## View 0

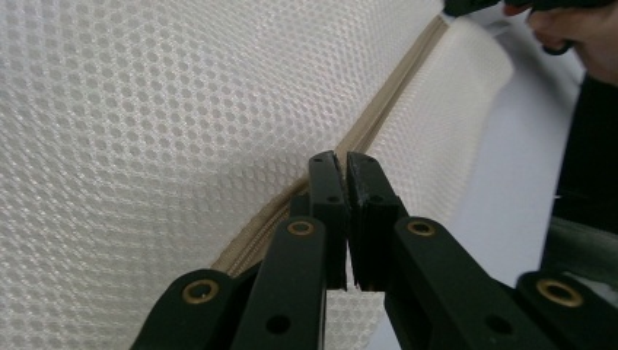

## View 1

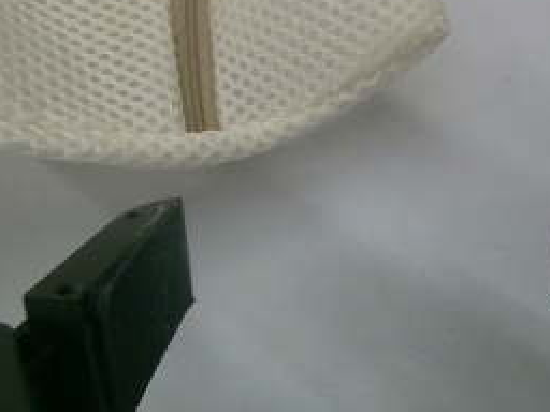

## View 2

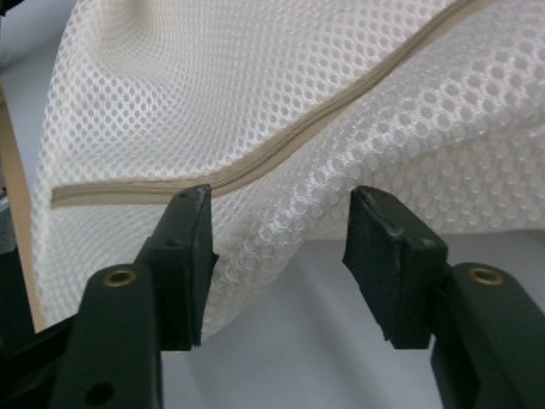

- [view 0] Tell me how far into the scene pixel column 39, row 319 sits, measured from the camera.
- Looking through the camera, pixel column 39, row 319 is about 9.7cm away.
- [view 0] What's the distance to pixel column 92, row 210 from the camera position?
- The camera depth at pixel column 92, row 210 is 10.9cm.
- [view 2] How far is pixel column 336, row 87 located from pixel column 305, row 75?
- Straight-line distance, pixel column 336, row 87 to pixel column 305, row 75: 1.6cm.
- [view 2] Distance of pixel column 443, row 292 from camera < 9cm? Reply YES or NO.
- YES.
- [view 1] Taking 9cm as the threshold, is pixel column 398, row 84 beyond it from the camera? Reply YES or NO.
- YES.
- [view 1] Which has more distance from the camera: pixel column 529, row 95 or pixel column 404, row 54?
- Measured from the camera, the farther of pixel column 404, row 54 and pixel column 529, row 95 is pixel column 529, row 95.
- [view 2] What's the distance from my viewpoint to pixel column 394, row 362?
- The range from the camera to pixel column 394, row 362 is 14.4cm.
